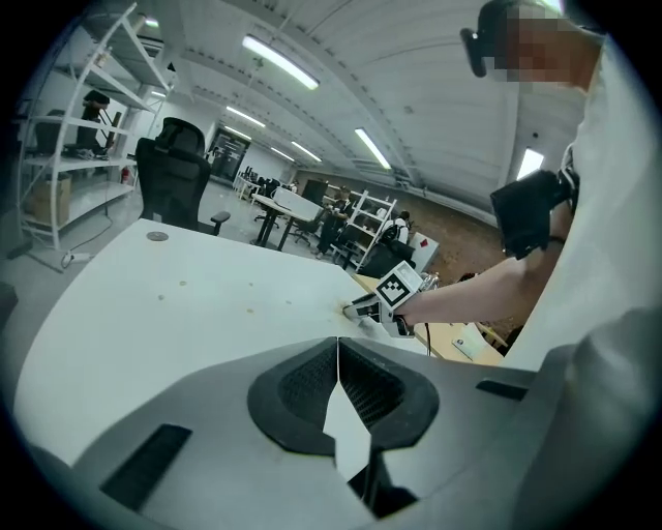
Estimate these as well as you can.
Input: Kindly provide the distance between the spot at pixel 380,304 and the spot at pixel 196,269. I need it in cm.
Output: Approx. 40.1 cm.
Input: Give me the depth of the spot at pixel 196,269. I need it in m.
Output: Approx. 0.264 m.
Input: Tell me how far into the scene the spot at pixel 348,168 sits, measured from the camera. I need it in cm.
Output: Approx. 472.3 cm.
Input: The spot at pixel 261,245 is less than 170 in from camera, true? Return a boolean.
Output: True
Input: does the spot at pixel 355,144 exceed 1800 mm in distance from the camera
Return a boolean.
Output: True
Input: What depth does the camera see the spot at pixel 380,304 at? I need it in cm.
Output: Approx. 32.8 cm.
